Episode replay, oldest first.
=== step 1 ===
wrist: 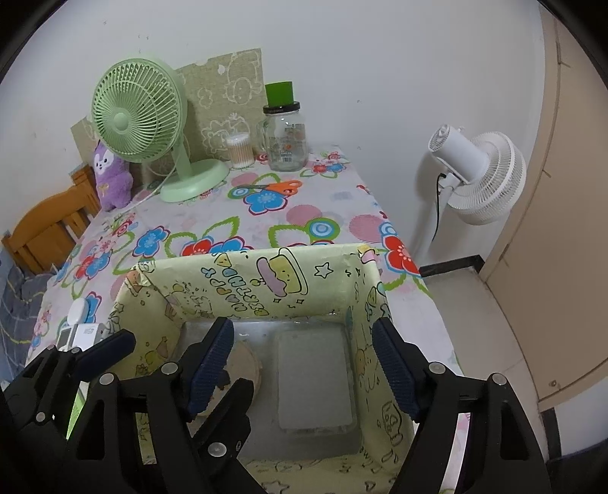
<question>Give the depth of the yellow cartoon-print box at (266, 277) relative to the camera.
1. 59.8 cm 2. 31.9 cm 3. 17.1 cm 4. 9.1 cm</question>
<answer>3</answer>
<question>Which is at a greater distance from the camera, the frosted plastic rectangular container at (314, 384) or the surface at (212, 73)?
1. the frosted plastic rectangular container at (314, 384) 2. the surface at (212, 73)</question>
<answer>2</answer>
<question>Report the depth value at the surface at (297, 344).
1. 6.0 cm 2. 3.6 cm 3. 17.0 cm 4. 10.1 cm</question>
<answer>3</answer>
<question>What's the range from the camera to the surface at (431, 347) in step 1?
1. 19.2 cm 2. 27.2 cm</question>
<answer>1</answer>
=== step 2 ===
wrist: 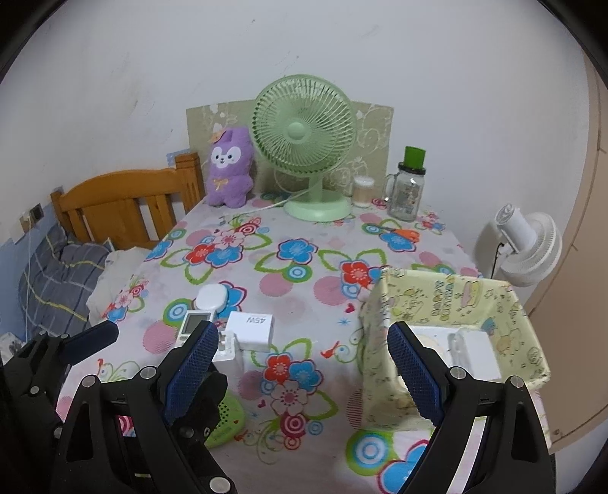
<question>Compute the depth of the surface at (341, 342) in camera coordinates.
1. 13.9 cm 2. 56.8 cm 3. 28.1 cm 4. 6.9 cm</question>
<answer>3</answer>
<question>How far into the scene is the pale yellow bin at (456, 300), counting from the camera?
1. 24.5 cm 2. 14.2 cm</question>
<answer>1</answer>
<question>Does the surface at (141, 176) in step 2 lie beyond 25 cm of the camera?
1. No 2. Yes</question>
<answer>2</answer>
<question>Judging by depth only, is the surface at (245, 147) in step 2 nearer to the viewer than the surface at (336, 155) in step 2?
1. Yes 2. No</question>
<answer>2</answer>
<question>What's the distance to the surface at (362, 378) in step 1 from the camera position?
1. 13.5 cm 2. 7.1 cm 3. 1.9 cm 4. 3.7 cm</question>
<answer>1</answer>
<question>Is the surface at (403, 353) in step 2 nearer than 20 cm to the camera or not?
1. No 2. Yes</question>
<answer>2</answer>
